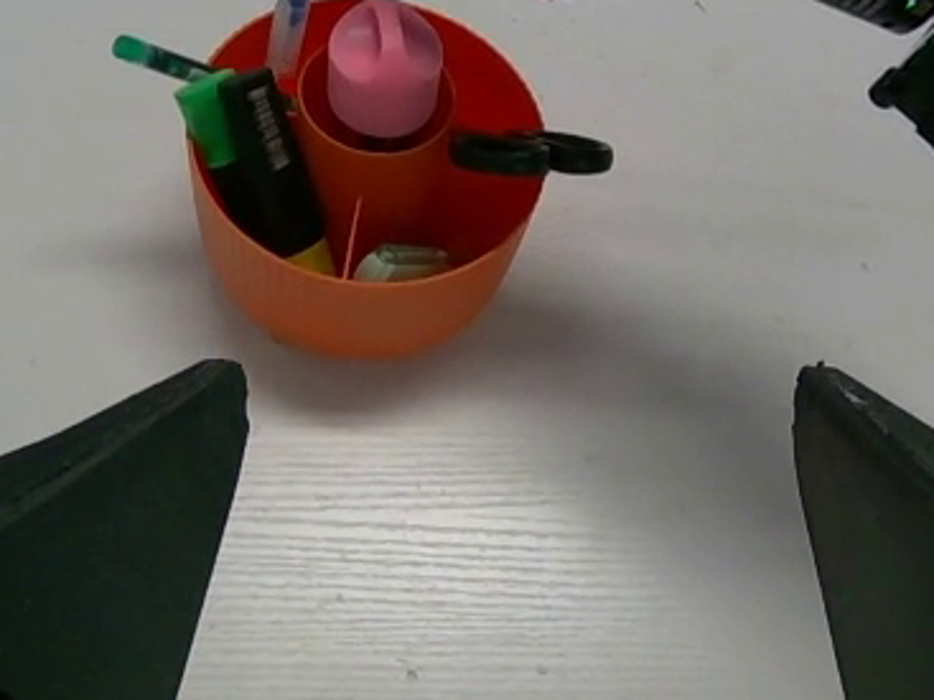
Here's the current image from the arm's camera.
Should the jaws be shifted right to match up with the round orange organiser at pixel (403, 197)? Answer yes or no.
no
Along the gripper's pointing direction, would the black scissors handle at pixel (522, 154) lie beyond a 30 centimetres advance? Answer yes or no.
no
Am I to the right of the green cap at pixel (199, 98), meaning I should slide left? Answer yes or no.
yes
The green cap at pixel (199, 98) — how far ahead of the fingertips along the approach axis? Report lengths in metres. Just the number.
0.215
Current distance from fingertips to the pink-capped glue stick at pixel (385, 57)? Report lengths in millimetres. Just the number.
240
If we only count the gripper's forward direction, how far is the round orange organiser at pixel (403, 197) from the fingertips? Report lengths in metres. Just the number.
0.199
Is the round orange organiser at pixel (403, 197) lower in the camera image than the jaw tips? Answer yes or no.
no
